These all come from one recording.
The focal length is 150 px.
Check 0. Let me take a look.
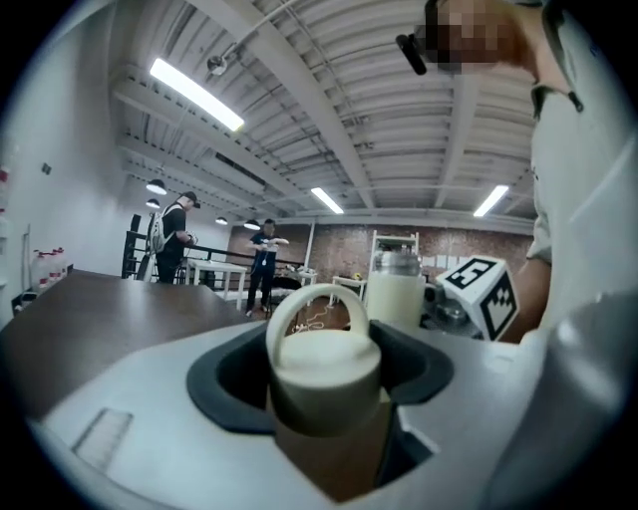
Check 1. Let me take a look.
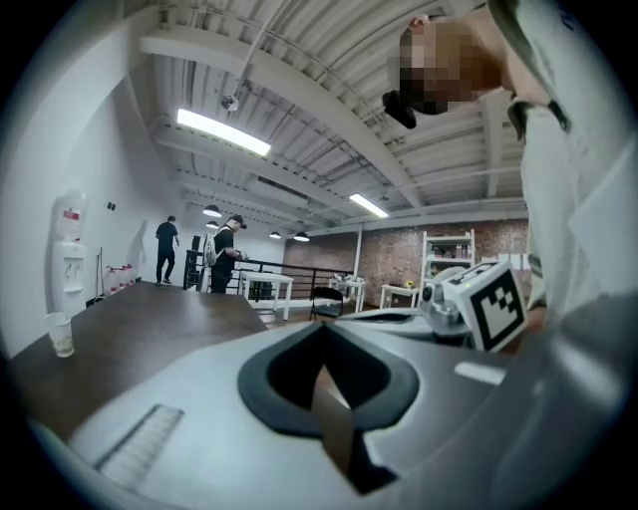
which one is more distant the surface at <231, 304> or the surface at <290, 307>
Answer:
The surface at <290, 307>
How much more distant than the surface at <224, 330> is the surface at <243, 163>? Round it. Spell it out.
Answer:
One hundred eighty-three centimetres
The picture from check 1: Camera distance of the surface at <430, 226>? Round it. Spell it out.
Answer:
Three hundred five centimetres
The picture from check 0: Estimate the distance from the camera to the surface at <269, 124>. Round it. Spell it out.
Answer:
One hundred seventy-four centimetres
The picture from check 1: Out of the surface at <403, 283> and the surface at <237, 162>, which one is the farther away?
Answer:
The surface at <403, 283>
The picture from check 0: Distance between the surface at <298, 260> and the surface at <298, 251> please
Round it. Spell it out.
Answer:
Twenty-nine centimetres
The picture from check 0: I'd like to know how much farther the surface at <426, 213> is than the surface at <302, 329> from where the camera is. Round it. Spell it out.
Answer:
One hundred eight centimetres
